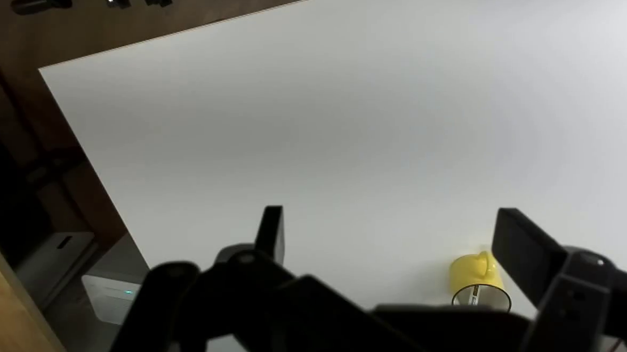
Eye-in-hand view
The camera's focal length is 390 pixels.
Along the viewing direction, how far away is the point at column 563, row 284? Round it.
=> 10 cm
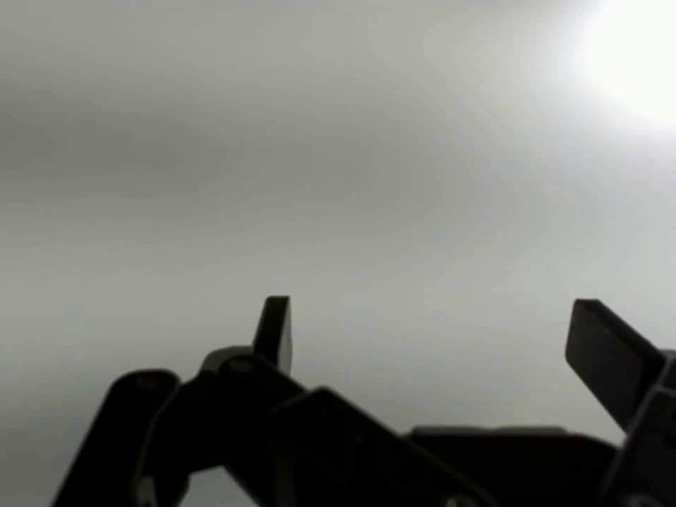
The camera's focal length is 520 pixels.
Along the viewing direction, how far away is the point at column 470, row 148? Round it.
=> 48 cm
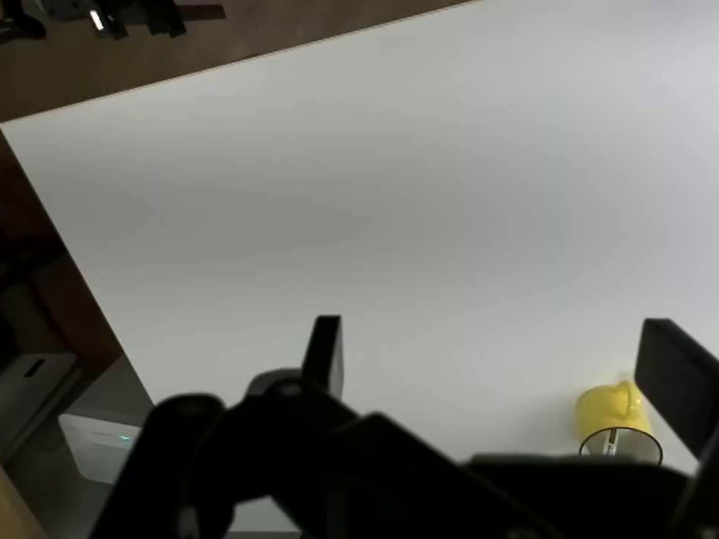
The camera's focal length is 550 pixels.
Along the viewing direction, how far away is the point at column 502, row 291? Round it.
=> 69 cm
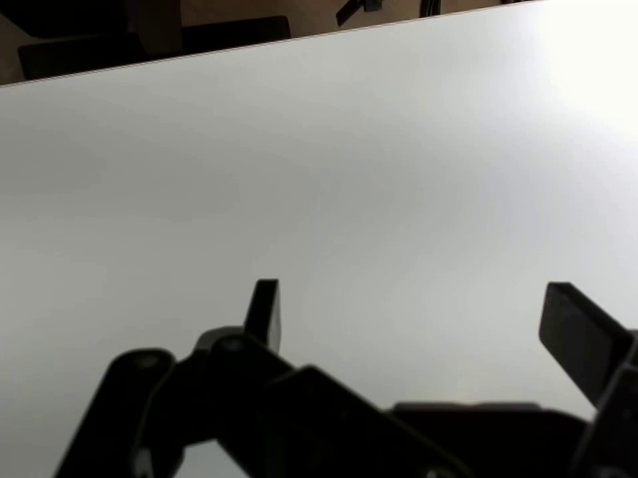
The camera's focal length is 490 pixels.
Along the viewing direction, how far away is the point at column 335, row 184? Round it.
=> 54 cm
